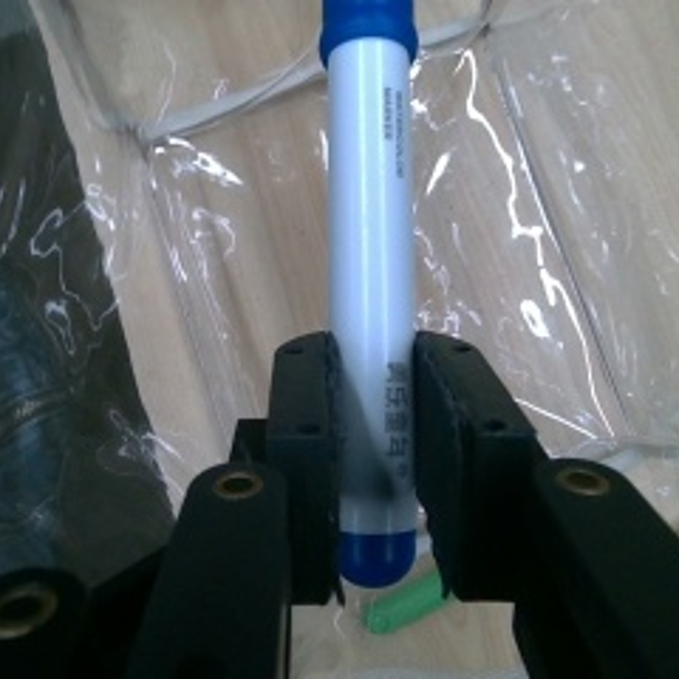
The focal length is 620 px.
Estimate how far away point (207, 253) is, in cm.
30.9
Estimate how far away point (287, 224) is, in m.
0.312
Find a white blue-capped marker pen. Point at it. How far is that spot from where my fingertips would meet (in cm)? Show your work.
Where the fingertips would meet: pixel (367, 375), depth: about 11.2 cm
White blue-capped marker pen: pixel (366, 38), depth: about 11.4 cm
Forward = object depth - fingertip depth = 11.4 - 11.2 = 0.2 cm
Right of the fingertips: about 0.0 cm
Down from the fingertips: about -6.2 cm
Total distance = sqrt(forward^2 + right^2 + down^2) = sqrt(0.2^2 + 0.0^2 + (-6.2)^2) = 6.2 cm
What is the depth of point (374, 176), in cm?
11.2
